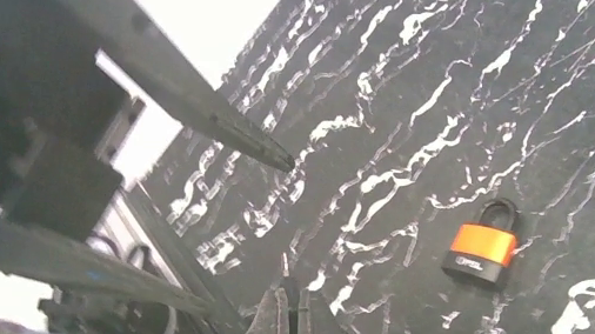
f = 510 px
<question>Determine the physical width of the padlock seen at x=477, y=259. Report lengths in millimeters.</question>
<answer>about 42 millimeters</answer>
